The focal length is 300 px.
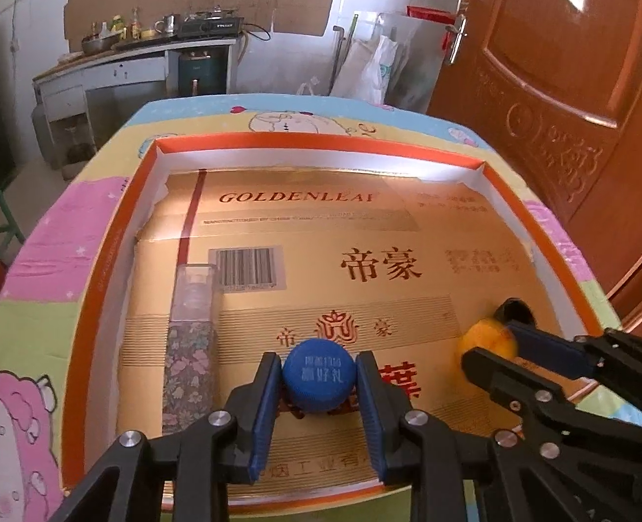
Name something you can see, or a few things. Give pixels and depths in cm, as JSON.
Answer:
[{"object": "shallow orange-rimmed cardboard tray", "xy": [113, 254], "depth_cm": 12.9}, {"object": "blue ribbed cap", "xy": [320, 375], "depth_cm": 10.5}]

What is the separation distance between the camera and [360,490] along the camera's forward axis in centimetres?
7.8

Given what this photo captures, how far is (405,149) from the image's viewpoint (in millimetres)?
239

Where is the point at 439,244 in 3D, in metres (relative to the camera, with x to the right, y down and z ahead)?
(0.080, -0.012, 0.193)

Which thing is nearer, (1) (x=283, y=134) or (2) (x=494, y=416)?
(2) (x=494, y=416)

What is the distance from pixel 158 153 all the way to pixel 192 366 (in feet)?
0.565

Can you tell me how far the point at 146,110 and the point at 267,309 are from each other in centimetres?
36.7

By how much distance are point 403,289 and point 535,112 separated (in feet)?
2.193

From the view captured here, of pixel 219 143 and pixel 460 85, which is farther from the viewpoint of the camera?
pixel 460 85

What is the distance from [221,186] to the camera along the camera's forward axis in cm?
20.7

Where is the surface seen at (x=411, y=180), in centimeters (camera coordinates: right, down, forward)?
(7.9, -7.2, 25.2)

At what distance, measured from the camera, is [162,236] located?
0.164 metres

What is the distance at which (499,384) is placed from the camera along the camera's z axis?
103 millimetres

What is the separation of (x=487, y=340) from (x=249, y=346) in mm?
116

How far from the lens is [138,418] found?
0.323 feet

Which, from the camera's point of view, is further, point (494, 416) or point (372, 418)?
point (494, 416)

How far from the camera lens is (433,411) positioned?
0.123 m

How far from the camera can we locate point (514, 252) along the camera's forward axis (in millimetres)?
205
